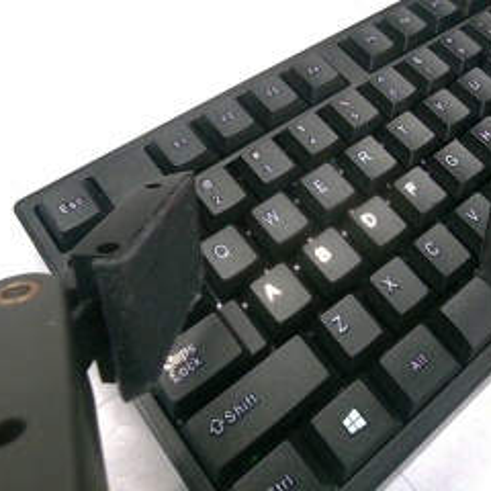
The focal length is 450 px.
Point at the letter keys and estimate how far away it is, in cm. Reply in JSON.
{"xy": [350, 260], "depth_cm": 13.1}
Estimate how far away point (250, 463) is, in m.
0.11
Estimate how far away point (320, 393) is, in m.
0.12
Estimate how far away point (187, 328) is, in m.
0.12
